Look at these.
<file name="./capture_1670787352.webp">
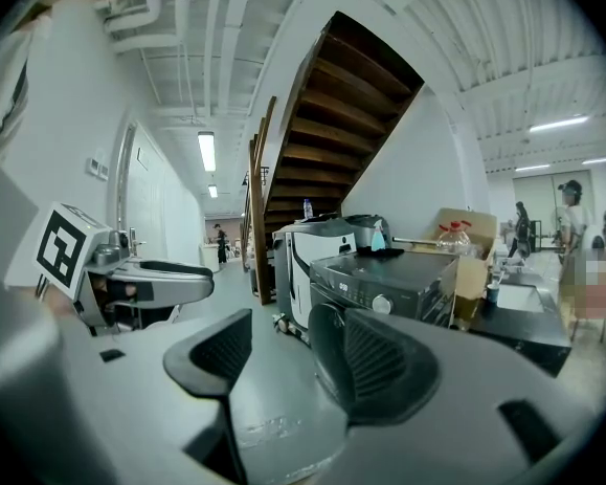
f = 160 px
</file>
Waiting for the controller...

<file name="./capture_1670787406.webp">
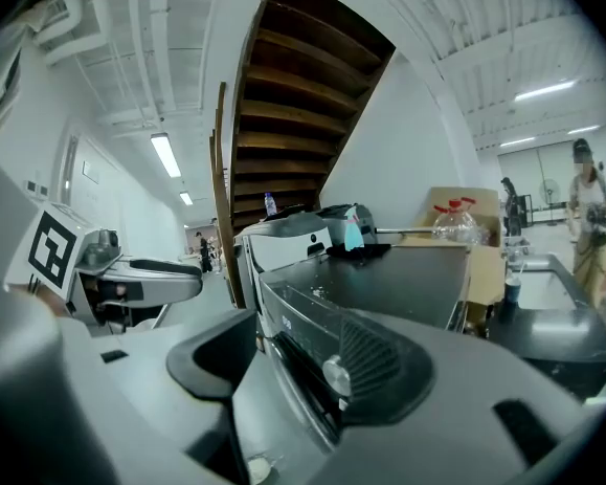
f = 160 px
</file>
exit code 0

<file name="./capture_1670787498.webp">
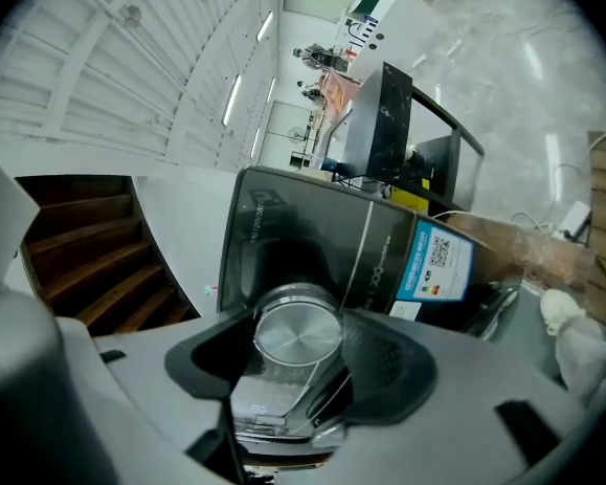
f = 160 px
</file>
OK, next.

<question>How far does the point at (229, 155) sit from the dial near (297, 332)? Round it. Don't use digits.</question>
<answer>four hundred ninety-eight centimetres</answer>
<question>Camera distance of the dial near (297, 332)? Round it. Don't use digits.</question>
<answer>ten centimetres</answer>
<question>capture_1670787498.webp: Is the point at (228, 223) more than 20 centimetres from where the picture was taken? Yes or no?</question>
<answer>no</answer>
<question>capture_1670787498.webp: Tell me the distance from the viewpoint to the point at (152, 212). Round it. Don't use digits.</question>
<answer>one hundred twenty-four centimetres</answer>
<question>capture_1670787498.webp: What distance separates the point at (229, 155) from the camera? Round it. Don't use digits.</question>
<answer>three hundred eighty-five centimetres</answer>
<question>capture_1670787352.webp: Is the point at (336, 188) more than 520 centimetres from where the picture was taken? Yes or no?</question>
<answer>no</answer>
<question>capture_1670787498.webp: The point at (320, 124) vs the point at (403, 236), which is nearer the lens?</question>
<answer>the point at (403, 236)</answer>
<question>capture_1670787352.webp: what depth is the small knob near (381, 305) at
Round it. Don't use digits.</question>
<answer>forty-four centimetres</answer>
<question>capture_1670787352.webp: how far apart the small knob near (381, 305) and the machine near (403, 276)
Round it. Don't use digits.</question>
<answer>fourteen centimetres</answer>
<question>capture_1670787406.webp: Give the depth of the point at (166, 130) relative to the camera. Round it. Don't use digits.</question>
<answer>one hundred twenty-six centimetres</answer>
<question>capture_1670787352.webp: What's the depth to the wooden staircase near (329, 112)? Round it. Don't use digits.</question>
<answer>one hundred eighteen centimetres</answer>
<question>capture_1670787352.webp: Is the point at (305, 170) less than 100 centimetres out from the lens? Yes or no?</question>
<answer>no</answer>
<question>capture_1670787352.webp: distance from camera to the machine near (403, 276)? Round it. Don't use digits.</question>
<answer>fifty centimetres</answer>
